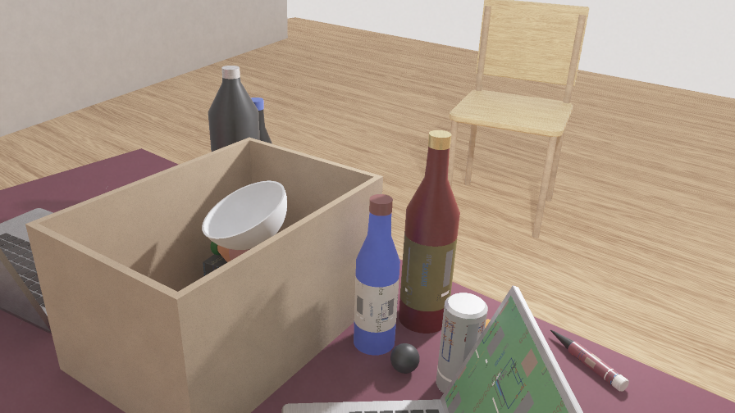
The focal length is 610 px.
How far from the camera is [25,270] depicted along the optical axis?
3.303 feet

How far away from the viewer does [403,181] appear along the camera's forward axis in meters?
2.94

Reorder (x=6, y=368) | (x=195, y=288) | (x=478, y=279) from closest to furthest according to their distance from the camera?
(x=195, y=288) → (x=6, y=368) → (x=478, y=279)

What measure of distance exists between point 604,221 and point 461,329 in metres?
2.10

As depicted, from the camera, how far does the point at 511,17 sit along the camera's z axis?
2.55 metres

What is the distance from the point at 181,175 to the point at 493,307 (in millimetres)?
523

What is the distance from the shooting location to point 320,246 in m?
0.80

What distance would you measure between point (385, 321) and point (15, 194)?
0.90m

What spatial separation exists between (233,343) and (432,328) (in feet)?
1.09

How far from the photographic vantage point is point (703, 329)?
1.98m

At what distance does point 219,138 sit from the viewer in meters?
1.07

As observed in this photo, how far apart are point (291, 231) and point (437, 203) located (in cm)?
21.4

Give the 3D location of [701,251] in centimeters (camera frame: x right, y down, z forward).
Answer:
(132.3, 17.7, 243.3)

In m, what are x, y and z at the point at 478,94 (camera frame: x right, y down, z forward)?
(0.482, -0.486, 2.667)

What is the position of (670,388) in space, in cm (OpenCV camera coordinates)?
(40.9, 24.6, 82.9)

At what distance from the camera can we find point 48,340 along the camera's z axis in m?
0.87

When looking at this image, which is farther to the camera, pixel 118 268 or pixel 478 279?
pixel 478 279

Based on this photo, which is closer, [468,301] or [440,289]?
[468,301]

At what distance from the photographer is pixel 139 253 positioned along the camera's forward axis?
0.87 metres

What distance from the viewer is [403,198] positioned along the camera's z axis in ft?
9.08

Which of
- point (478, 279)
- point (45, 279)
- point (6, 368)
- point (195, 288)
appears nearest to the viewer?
point (195, 288)

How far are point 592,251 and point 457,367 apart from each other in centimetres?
180.2
